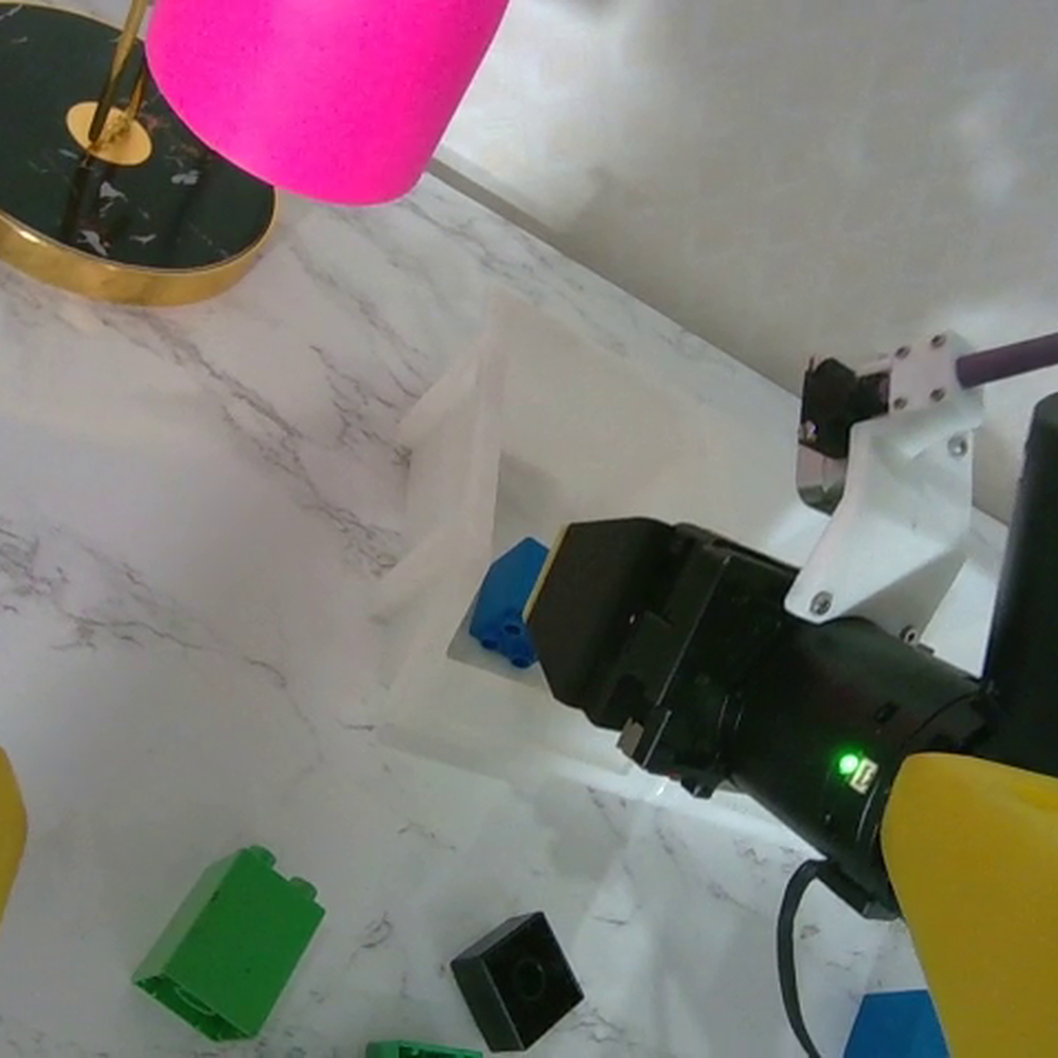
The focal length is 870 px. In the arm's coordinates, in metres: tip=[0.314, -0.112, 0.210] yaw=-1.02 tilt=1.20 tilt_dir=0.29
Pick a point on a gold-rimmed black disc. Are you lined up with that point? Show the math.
Gold-rimmed black disc: pixel (76, 155)
Spot straight below the gripper: (53, 978)
Error right in the image ≈ -0.073 m, ignoring height (the point only appears right of the landing spot because of the viewpoint)
Error up in the image ≈ 0.295 m
Image right, in the arm's axes = (cos(yaw), sin(yaw)) = (cos(-1.02), sin(-1.02)) = (0.523, -0.852)
Image up, in the arm's axes = (-sin(yaw), cos(yaw)) = (0.852, 0.523)
Move = error right × image right + error up × image up = -0.073 × (0.523, -0.852) + 0.295 × (0.852, 0.523) = (0.213, 0.216) m
Target = tip + move = (0.314, -0.112) + (0.213, 0.216) = (0.527, 0.104) m
Distance to move = √(0.213² + 0.216²) = 0.303 m
Lined up (within 0.02 m)? 0.303 ≥ 0.02, so no
